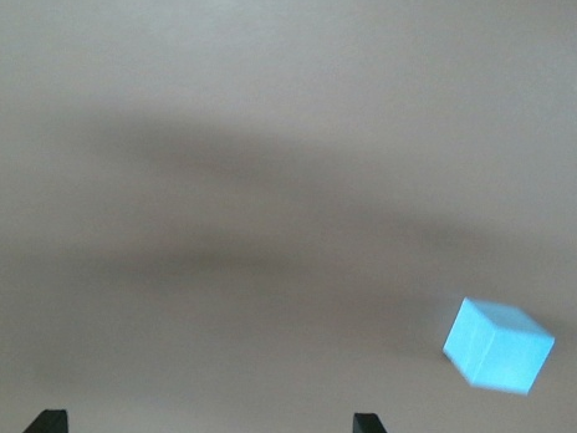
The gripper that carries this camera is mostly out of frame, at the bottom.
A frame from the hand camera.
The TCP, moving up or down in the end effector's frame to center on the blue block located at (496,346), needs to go 59 millimeters down.
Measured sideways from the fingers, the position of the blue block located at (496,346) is 242 millimeters to the right.
